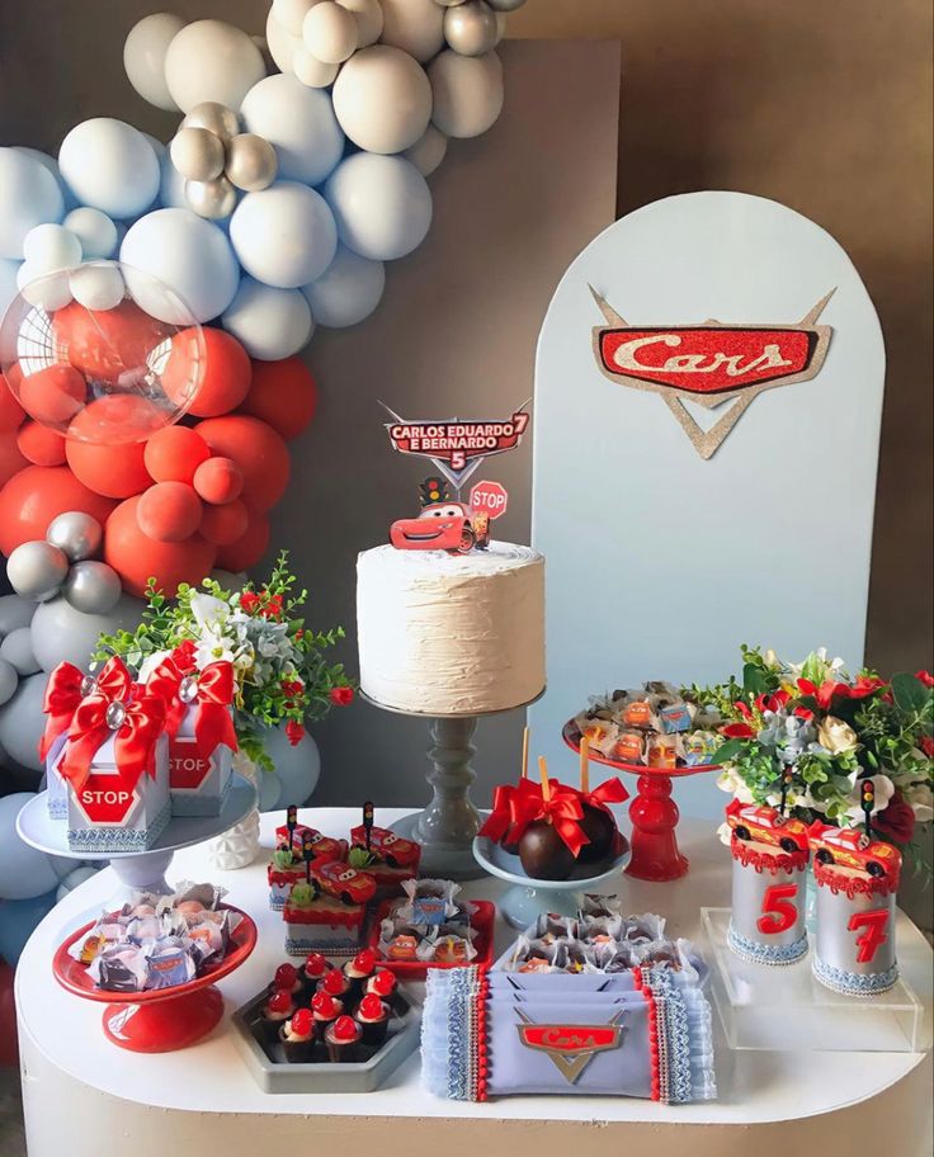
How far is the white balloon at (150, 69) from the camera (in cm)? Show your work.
Edges: (162, 13), (155, 108)
Physical span ≈ 20.5 cm
Span in pixels = √((162 − 155)² + (108 − 13)²) = 95 px
Focal length ≈ 1070 px
Distance = focal length × physical span / span in pixels = 1070 × 20.5 / 95 = 230.9 cm
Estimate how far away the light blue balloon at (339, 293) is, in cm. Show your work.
Edges: (374, 261), (319, 326)
Physical span ≈ 18.6 cm
Span in pixels = √((374 − 319)² + (326 − 261)²) = 85 px
Distance = focal length × physical span / span in pixels = 1070 × 18.6 / 85 = 234.1 cm
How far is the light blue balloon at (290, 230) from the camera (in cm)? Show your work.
Edges: (229, 236), (338, 236)
Physical span ≈ 21.9 cm
Span in pixels = 338 − 229 = 109 px
Distance = focal length × physical span / span in pixels = 1070 × 21.9 / 109 = 215.0 cm
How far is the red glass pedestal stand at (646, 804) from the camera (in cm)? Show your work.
Edges: (568, 720), (715, 770)
Physical span ≈ 25.5 cm
Span in pixels = √((715 − 568)² + (770 − 720)²) = 155 px
Distance = focal length × physical span / span in pixels = 1070 × 25.5 / 155 = 176.0 cm
